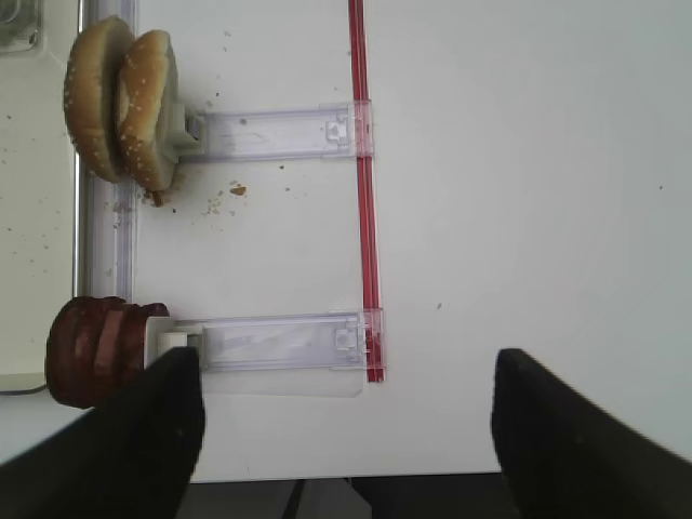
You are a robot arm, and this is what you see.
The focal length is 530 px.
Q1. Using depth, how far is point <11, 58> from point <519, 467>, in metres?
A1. 0.424 m.

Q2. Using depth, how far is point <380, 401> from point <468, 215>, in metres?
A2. 0.135 m.

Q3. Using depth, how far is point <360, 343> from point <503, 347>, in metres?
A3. 0.092 m.

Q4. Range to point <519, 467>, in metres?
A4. 0.103 m.

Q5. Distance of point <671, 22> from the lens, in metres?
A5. 0.369 m.

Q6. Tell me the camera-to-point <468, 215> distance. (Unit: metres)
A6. 0.353 m.

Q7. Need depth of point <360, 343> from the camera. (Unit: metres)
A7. 0.343 m.

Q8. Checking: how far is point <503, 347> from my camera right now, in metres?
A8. 0.341 m.

